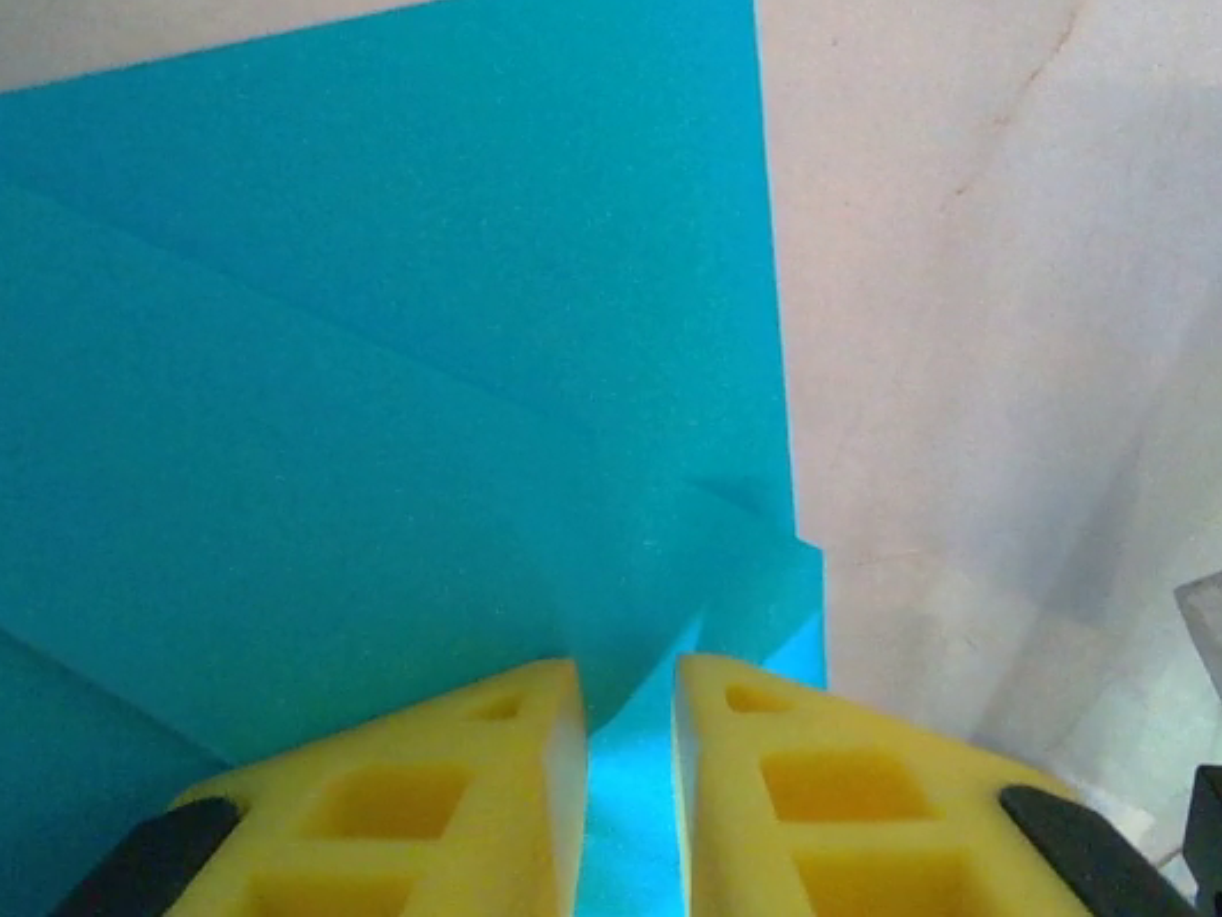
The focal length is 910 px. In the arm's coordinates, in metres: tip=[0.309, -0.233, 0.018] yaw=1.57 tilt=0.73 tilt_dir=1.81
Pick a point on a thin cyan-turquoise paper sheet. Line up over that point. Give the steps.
Thin cyan-turquoise paper sheet: pixel (200, 458)
Spot straight below the gripper: (603, 693)
Gap right in the picture ≈ -0.035 m
Gap up in the picture ≈ 0.036 m
Picture right, in the arm's axes = (cos(yaw), sin(yaw)) = (cos(1.57), sin(1.57)) = (0.001, 1.000)
Picture up, in the arm's axes = (-sin(yaw), cos(yaw)) = (-1.000, 0.001)
Move = gap right · picture right + gap up · picture up = -0.035 · (0.001, 1.000) + 0.036 · (-1.000, 0.001) = (-0.036, -0.035) m
Goal = tip + move = (0.309, -0.233) + (-0.036, -0.035) = (0.273, -0.268) m
Length of the move = √((-0.036)² + (-0.035)²) = 0.050 m
Lined up before the move (within 0.02 m)? 0.050 ≥ 0.02, so no
